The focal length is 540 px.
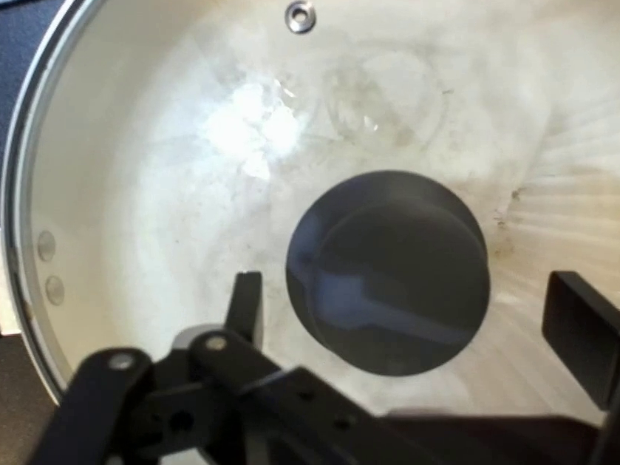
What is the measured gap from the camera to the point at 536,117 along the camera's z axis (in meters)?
0.218

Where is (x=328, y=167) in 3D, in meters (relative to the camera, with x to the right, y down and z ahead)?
(0.008, -0.028, 0.233)

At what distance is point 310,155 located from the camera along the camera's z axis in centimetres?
23.2

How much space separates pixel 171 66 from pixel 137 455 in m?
0.151

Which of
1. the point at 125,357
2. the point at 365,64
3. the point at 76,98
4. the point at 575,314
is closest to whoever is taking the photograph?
the point at 125,357

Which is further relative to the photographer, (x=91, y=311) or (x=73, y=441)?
(x=91, y=311)

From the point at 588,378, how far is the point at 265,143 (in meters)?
0.150

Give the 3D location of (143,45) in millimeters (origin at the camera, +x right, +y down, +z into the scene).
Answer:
(-62, -69, 202)

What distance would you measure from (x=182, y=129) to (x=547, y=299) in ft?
0.496

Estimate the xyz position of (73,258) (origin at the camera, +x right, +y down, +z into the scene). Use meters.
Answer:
(-0.093, 0.010, 0.212)

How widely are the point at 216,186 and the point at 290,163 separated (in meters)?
0.033

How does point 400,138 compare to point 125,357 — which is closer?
point 125,357

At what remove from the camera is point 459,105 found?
0.738ft

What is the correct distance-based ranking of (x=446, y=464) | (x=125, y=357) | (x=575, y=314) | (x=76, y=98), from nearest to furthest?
(x=446, y=464) → (x=125, y=357) → (x=575, y=314) → (x=76, y=98)

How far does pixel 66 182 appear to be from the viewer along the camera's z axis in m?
0.206

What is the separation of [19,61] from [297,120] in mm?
131

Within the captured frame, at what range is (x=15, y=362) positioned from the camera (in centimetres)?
27.5

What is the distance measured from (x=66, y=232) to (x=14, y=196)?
2.4 centimetres

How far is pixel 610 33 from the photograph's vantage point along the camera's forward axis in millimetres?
194

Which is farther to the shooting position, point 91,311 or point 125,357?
point 91,311

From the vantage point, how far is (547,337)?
16.2 centimetres

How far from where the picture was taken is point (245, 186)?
0.235 metres

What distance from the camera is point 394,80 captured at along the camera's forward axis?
0.737 ft
